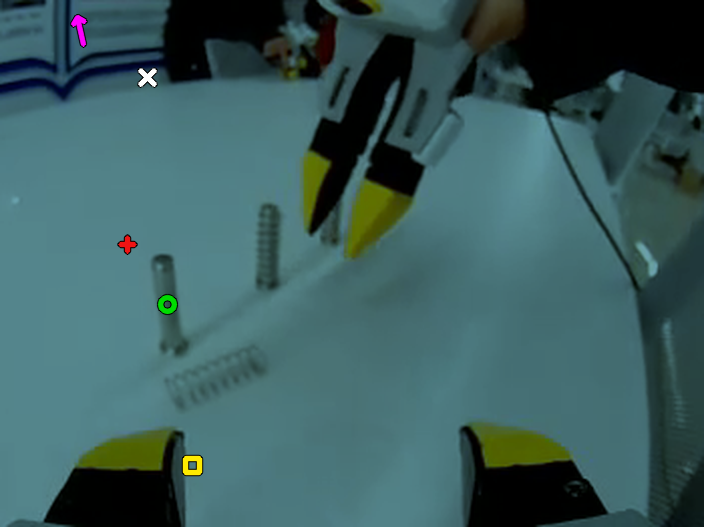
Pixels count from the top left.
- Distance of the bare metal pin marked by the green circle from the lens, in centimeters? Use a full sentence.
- The distance from the camera to the bare metal pin marked by the green circle comes out to 19.8 cm.
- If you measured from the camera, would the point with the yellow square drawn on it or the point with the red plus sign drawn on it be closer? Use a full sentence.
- The nearer to the camera, of the point with the yellow square drawn on it and the point with the red plus sign drawn on it, is the point with the yellow square drawn on it.
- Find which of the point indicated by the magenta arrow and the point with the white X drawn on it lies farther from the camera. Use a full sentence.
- Of the point indicated by the magenta arrow and the point with the white X drawn on it, the one sitting further away is the point with the white X drawn on it.
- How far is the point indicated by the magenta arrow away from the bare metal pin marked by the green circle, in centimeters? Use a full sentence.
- Between the point indicated by the magenta arrow and the bare metal pin marked by the green circle, the distance is 226.9 cm.
